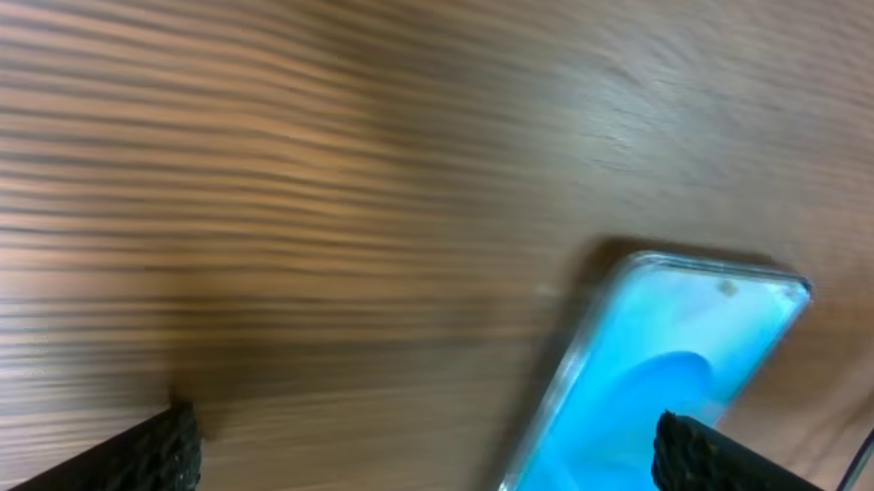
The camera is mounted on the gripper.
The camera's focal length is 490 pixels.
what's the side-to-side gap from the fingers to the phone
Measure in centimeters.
right: 6.9
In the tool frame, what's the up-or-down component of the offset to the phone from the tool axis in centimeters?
up: 0.2
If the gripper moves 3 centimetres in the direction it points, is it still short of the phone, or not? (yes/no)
Yes
